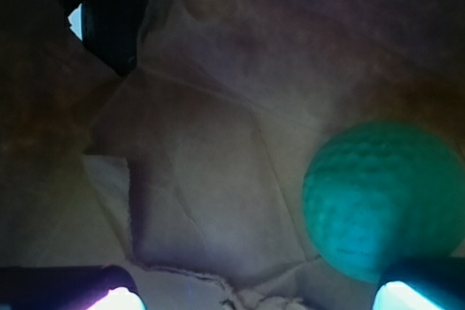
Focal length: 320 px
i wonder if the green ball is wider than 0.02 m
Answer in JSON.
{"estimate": true}
